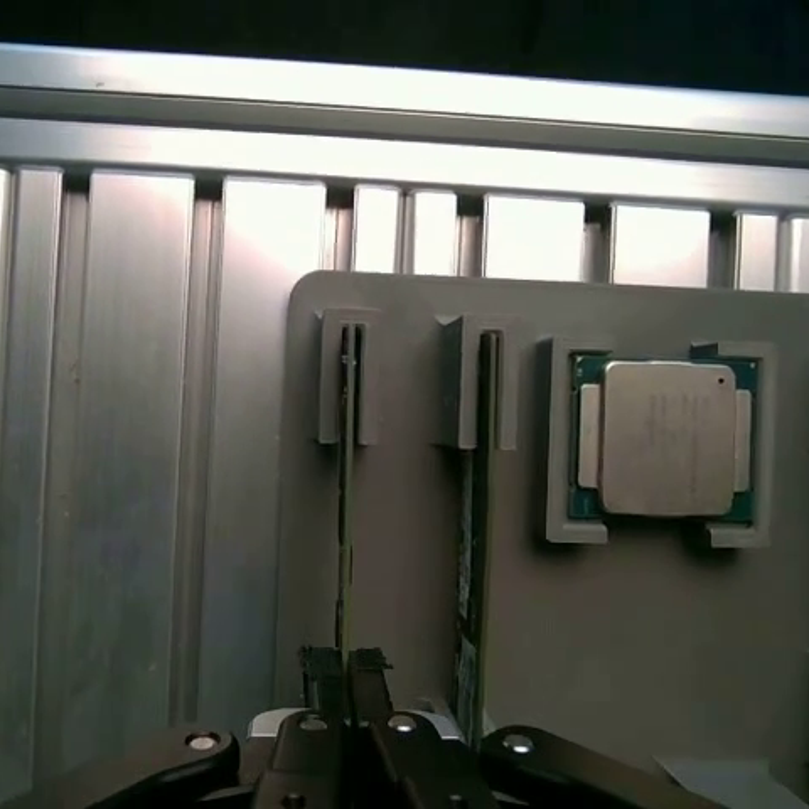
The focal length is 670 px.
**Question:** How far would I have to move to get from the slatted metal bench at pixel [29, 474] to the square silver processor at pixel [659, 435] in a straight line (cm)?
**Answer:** Approx. 18.3 centimetres.

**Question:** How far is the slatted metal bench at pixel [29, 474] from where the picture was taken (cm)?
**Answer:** Approx. 19.6 centimetres.

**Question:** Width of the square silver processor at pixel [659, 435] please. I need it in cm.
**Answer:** Approx. 3.9 centimetres.

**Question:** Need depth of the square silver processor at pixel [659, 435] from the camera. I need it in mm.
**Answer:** Approx. 186 millimetres.

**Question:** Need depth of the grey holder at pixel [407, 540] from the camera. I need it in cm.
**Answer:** Approx. 19.7 centimetres.

